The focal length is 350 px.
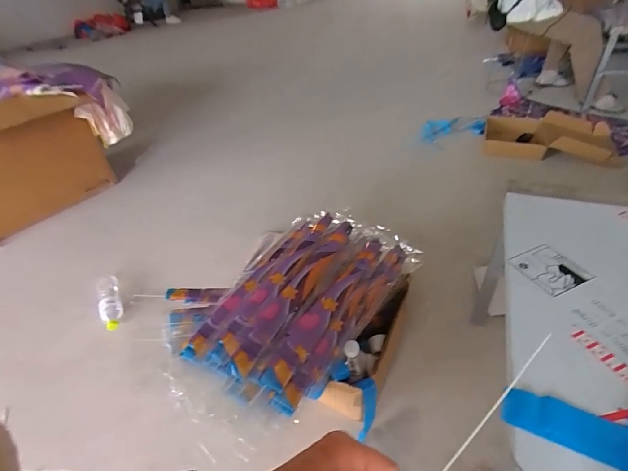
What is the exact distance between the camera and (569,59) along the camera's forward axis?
2.123 m

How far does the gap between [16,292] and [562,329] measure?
5.396 feet

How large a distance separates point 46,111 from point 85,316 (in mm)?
856

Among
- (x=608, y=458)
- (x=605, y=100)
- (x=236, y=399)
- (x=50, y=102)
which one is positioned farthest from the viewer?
(x=605, y=100)

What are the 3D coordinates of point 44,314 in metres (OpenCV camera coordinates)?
(-0.900, 0.263, 1.178)

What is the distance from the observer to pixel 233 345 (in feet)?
2.223

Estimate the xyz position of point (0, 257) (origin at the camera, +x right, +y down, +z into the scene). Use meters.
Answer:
(-1.271, 0.088, 1.428)

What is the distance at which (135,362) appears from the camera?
2.266 feet

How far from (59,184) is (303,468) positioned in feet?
5.699

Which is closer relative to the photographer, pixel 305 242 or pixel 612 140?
pixel 305 242

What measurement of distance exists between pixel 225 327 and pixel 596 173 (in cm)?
168.0

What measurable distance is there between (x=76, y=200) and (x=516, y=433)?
1814 millimetres

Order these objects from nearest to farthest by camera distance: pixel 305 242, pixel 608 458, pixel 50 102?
pixel 608 458 → pixel 305 242 → pixel 50 102

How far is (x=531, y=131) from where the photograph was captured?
1.847m

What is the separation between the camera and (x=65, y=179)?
154.7 cm

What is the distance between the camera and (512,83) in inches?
87.81

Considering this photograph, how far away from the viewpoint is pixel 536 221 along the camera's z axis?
0.654 meters

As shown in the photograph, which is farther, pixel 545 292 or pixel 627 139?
pixel 627 139

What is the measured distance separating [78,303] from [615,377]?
1.363 m

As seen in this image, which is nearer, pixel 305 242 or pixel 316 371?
pixel 316 371

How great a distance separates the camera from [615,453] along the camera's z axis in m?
0.373

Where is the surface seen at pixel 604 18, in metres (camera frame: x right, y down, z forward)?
(1.596, -1.194, 1.937)

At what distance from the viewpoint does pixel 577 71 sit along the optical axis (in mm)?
2153
